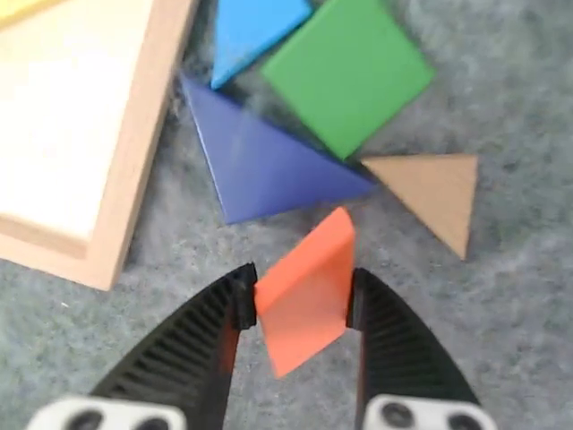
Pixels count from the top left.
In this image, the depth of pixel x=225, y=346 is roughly 9.6 centimetres.
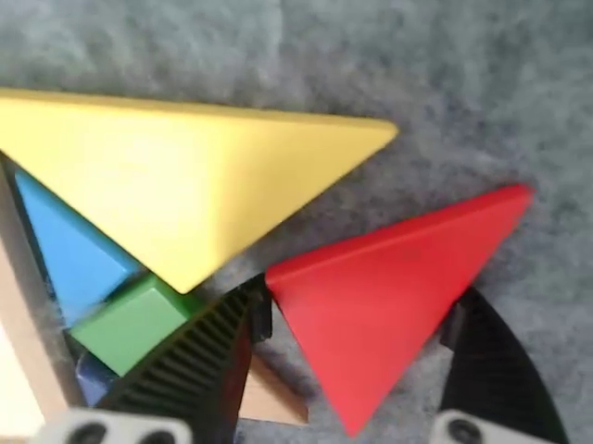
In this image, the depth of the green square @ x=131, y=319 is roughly 11.5 centimetres.
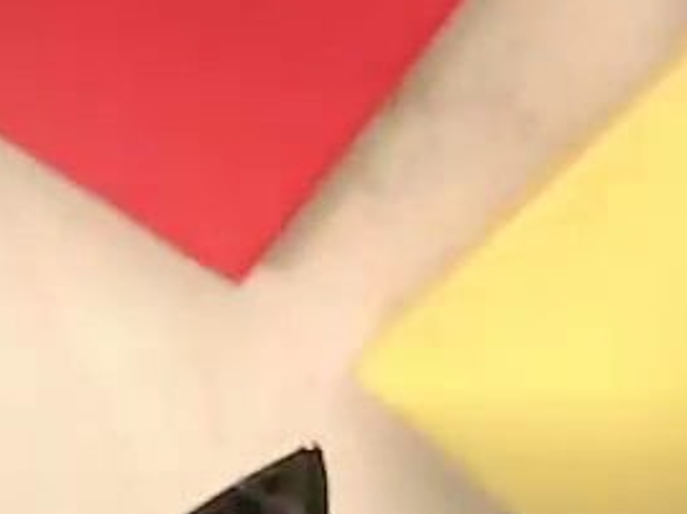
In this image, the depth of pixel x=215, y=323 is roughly 14.5 centimetres.
